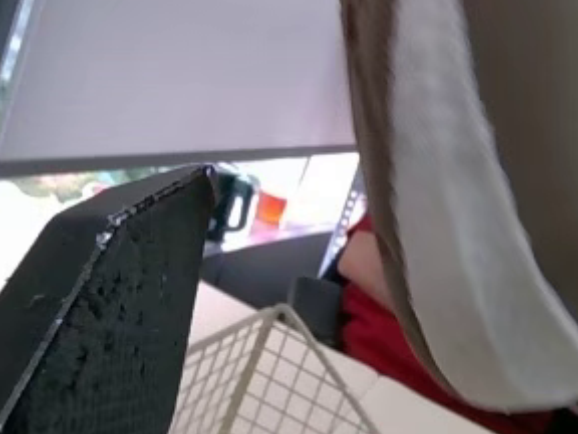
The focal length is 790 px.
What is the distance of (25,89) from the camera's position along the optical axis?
3.511 feet

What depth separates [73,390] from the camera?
0.07 metres

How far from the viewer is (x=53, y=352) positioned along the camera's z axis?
0.218ft

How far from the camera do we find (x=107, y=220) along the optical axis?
3.16 inches

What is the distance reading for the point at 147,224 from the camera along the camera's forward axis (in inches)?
3.30
